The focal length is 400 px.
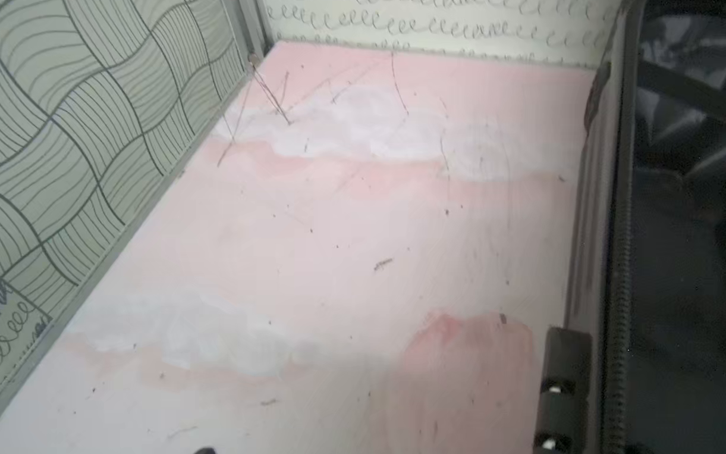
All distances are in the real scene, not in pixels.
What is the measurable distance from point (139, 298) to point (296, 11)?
0.339 m

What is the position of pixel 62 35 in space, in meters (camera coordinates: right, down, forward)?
(-0.207, -0.125, 0.320)

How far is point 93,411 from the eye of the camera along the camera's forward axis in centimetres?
22.4

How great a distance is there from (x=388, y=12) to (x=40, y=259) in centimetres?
36.5

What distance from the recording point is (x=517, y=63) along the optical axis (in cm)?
37.8

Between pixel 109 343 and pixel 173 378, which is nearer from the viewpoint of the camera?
pixel 173 378

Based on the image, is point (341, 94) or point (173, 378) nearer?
point (173, 378)

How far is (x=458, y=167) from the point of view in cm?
29.7

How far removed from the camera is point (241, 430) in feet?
0.672

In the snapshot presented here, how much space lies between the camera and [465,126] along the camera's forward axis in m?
0.327

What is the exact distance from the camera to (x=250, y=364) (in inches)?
8.88

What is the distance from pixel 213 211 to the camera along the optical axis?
0.304 meters

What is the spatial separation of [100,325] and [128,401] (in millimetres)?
56

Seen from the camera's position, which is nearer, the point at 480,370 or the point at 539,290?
the point at 480,370

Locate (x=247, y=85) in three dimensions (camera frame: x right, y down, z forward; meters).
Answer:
(-0.106, -0.125, 0.405)

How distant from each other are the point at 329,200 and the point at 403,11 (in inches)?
9.74

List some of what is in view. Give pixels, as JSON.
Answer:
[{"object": "zippers", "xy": [619, 328]}]

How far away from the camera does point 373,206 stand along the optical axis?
285 mm
